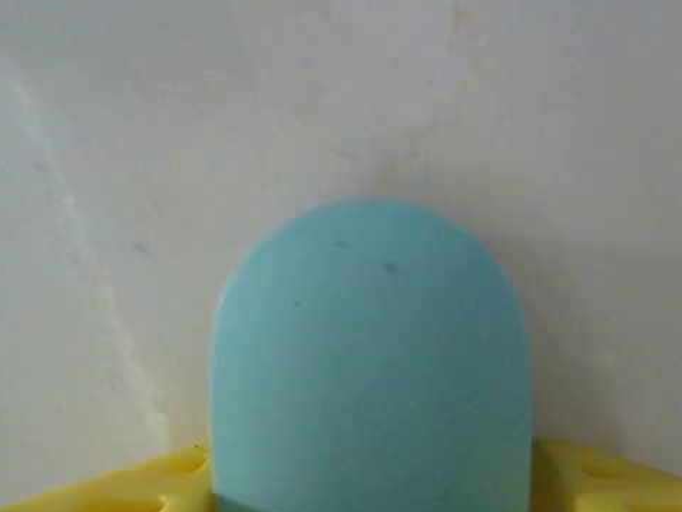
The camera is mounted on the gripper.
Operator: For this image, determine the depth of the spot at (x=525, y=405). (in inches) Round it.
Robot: 3 in
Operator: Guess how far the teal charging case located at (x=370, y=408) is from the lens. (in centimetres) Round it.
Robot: 7 cm
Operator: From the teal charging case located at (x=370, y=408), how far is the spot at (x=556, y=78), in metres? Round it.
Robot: 0.06 m
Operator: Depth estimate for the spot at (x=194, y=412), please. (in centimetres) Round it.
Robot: 10 cm
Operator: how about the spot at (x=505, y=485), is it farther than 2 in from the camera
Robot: yes
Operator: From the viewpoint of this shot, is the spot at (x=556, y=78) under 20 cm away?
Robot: yes
